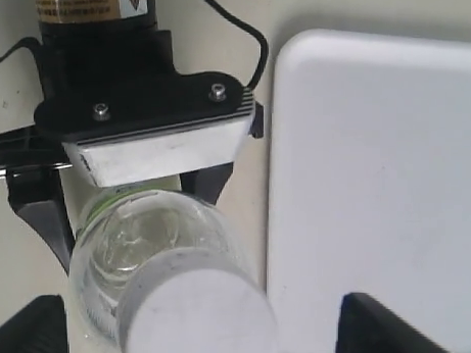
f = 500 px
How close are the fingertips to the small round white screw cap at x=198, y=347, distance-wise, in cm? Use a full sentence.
From the fingertips, the distance to the small round white screw cap at x=198, y=347 comes to 0.4 centimetres.

